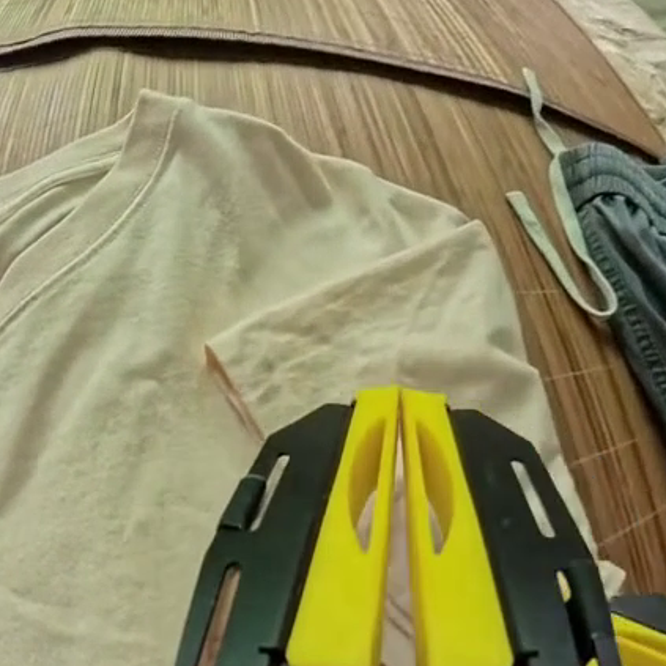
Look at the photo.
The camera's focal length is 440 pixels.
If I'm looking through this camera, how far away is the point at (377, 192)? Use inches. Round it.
11
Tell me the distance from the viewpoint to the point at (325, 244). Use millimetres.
255
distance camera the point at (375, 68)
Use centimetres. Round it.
35
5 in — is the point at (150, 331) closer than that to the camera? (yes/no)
no
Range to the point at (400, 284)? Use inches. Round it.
10
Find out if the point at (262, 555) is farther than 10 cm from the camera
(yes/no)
no
